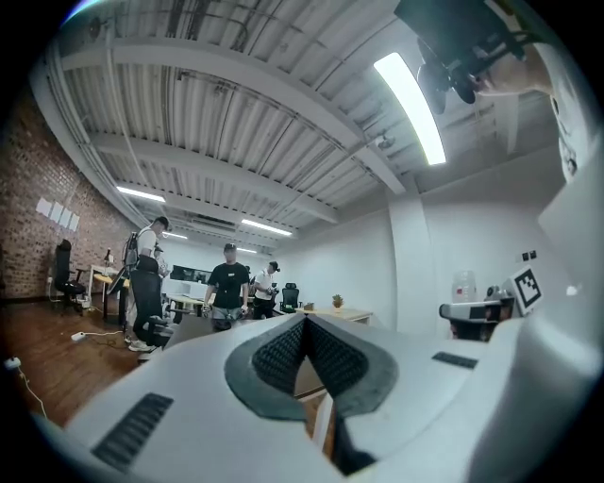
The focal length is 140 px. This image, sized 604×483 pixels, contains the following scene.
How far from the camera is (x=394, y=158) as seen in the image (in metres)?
1.745

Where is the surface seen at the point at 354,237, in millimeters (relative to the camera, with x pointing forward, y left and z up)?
(2934, -1069, 118)

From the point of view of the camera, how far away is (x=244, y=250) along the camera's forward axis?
5.303 meters

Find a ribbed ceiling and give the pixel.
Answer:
[235, 85]

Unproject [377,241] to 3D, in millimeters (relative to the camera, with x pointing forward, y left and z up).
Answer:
(2504, -1366, 34)

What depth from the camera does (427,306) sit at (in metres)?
1.467

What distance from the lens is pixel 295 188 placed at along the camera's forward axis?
2680 millimetres

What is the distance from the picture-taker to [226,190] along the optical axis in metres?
2.792

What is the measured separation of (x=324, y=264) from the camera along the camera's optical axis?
11.589ft

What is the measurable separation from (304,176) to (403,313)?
269.9 cm

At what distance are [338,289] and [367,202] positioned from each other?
1.972 meters

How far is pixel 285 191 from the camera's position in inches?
101.75

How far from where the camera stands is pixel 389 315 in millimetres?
2046

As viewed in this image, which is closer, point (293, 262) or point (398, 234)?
point (398, 234)

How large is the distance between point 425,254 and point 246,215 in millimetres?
4025

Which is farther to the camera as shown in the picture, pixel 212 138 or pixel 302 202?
pixel 302 202

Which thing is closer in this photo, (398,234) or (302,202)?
(398,234)

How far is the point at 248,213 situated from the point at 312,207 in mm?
1953
